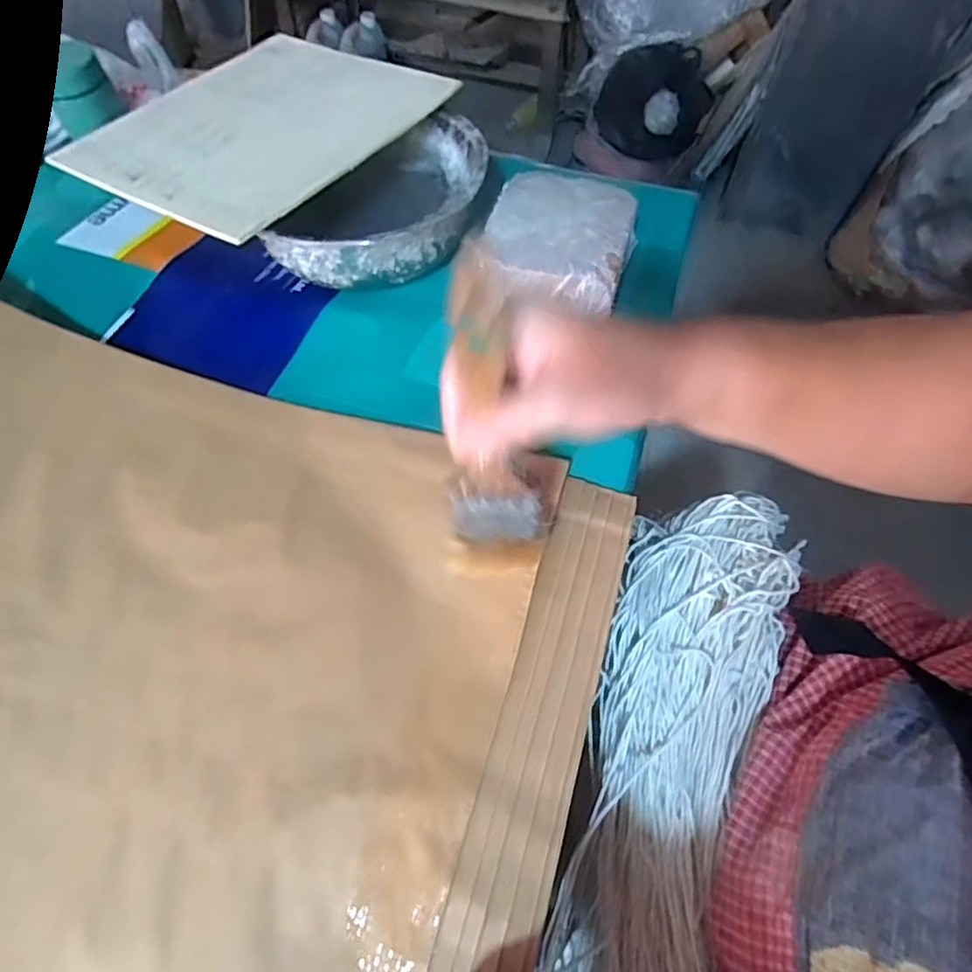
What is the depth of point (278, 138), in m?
0.507
